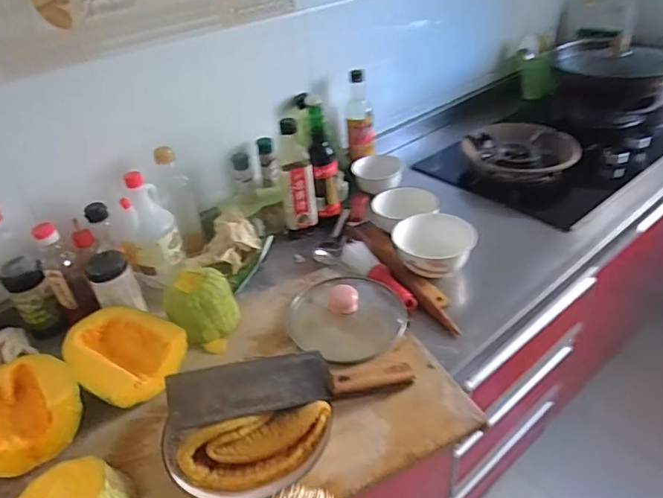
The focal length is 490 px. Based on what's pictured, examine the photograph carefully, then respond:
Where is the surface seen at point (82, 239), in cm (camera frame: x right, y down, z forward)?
(-42.4, -1.6, 84.1)

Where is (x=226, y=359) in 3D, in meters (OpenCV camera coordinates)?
(-0.157, 0.165, 0.740)

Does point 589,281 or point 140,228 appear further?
point 589,281

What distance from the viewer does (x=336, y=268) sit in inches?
34.07

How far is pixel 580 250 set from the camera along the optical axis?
2.947ft

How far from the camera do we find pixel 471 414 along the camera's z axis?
2.058ft

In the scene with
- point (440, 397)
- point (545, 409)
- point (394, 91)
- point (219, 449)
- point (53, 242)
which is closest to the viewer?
point (219, 449)

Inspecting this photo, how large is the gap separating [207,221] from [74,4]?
1.406 ft

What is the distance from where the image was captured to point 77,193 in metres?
0.89

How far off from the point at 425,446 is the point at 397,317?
8.25 inches

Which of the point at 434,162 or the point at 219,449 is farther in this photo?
the point at 434,162

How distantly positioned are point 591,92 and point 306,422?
1.15 meters

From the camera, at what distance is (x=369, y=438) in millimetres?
611

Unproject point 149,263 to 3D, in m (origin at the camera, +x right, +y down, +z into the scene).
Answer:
(-0.321, 0.026, 0.869)

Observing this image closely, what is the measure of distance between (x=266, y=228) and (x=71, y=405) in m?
0.50

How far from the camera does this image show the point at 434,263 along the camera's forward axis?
2.720ft

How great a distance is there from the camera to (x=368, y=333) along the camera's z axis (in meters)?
0.76

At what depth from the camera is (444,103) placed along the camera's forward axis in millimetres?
1396

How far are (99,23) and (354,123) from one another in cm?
54.8

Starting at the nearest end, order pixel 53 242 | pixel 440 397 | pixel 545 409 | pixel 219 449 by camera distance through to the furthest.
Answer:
1. pixel 219 449
2. pixel 440 397
3. pixel 53 242
4. pixel 545 409

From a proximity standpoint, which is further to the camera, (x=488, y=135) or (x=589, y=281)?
(x=488, y=135)

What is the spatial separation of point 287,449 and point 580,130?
3.907 ft

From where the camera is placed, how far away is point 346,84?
110.1 cm
